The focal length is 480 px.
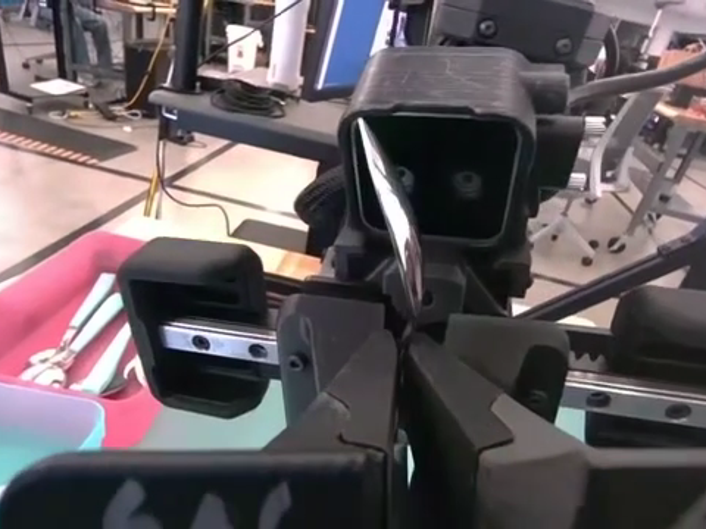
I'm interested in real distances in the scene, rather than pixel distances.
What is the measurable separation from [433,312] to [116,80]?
4.818 meters

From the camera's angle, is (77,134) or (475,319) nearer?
(475,319)

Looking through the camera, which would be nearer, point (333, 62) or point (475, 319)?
point (475, 319)

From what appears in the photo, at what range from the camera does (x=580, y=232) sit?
3.373 metres

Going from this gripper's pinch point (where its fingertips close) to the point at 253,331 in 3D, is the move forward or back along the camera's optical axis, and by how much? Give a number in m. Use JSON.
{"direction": "forward", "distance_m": 0.038}

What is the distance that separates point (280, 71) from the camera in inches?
45.10

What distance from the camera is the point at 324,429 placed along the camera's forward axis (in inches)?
2.47

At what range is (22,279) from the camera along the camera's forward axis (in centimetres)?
48.3

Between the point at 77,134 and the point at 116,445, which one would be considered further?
the point at 77,134

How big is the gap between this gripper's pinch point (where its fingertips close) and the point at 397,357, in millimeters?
19

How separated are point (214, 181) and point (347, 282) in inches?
125.67

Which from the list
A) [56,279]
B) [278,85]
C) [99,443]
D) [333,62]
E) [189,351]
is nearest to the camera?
[189,351]

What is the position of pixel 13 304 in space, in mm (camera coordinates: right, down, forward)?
(-340, 41, 474)

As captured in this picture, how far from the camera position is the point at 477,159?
0.115m

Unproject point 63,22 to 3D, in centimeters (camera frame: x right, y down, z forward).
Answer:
(-234.0, -195.9, 384.5)

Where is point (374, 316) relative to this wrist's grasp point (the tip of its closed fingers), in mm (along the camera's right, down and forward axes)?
(-5, -7, 12)

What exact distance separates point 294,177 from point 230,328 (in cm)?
340.0

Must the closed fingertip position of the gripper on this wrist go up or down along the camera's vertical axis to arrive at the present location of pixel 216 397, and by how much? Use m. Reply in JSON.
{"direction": "down", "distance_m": 0.027}

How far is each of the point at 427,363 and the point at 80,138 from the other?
386.8 cm

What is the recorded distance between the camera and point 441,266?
0.130 metres

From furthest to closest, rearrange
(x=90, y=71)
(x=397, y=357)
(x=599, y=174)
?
(x=90, y=71), (x=599, y=174), (x=397, y=357)

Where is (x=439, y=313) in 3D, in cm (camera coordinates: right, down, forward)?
(2.3, 1.3, 12.8)

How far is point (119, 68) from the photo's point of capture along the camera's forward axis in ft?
13.638

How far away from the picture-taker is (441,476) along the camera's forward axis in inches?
2.88

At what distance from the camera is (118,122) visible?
3764 millimetres

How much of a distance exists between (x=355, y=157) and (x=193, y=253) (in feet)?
0.191

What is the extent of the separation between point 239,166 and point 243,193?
45.0 centimetres
